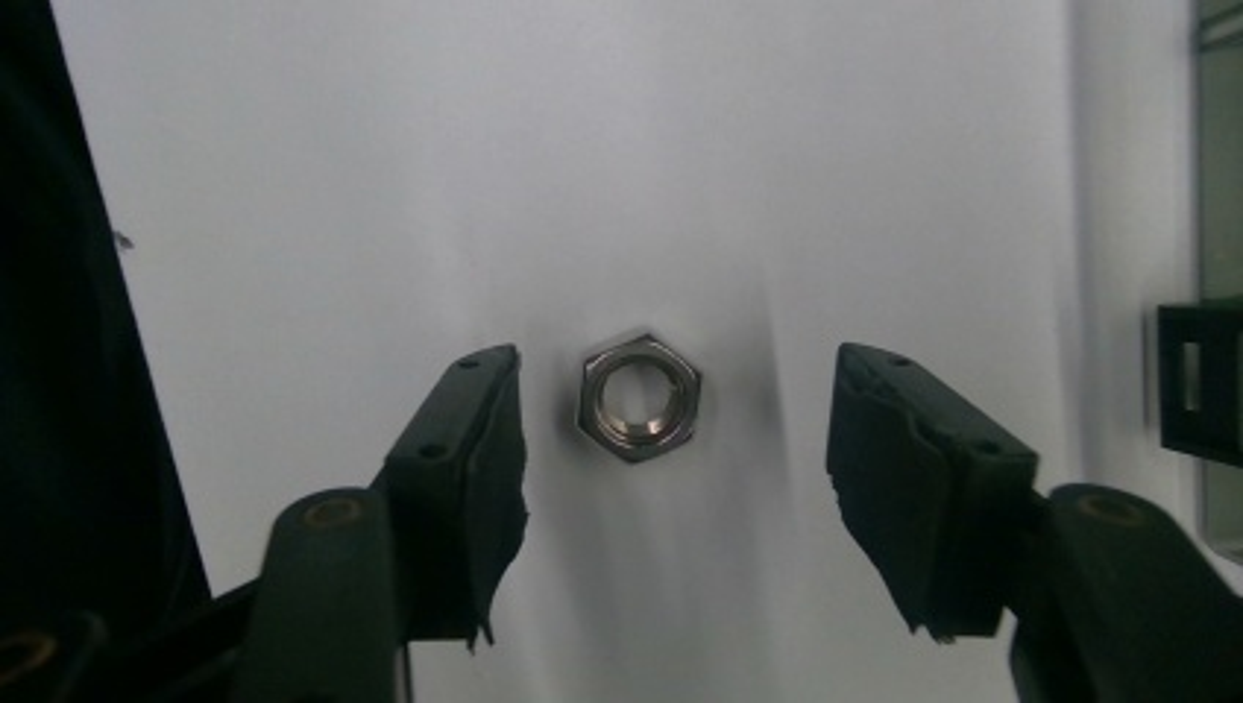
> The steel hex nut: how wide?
~2.1 cm
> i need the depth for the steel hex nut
~11.3 cm
